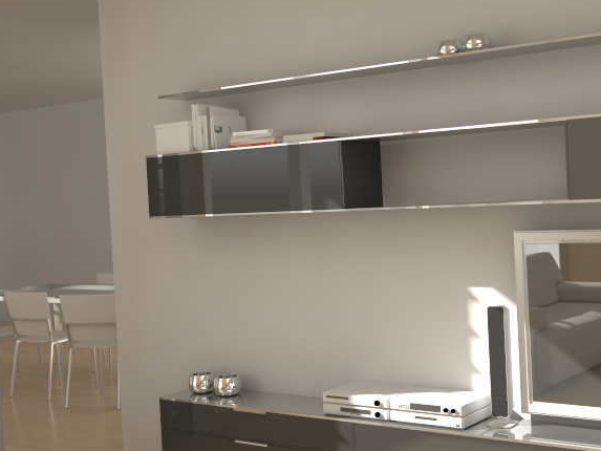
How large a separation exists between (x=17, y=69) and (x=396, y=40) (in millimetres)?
5471

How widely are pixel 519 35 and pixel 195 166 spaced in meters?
1.65

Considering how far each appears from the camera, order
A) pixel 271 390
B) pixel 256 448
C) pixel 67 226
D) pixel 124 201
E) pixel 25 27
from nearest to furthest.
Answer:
1. pixel 256 448
2. pixel 271 390
3. pixel 124 201
4. pixel 25 27
5. pixel 67 226

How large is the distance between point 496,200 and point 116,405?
3909 millimetres

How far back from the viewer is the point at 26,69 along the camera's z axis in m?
8.65

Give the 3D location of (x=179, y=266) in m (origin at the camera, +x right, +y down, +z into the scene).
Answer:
(-0.63, 0.22, 4.99)

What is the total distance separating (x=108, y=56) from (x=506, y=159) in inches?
98.8

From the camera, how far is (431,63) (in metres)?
3.84

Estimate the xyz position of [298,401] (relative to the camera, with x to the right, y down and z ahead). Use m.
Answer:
(-0.01, 0.83, 4.40)

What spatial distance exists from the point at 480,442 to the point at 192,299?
1.92 metres

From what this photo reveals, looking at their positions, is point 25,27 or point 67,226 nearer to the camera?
point 25,27

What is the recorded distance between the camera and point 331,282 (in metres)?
4.36

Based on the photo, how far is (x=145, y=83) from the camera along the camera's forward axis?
509 cm

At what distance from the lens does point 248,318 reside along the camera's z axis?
4712 millimetres

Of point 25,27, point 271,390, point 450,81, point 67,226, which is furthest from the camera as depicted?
point 67,226

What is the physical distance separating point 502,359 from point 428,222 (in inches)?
27.2

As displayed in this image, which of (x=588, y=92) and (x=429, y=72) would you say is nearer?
(x=588, y=92)

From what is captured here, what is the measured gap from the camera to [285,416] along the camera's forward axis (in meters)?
4.19

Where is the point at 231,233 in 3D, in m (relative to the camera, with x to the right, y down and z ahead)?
(-0.35, 0.04, 4.75)

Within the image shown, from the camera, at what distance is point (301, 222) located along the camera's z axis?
4.46 metres

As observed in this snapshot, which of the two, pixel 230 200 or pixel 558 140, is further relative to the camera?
pixel 230 200

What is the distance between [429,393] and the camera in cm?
392

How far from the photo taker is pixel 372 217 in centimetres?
420
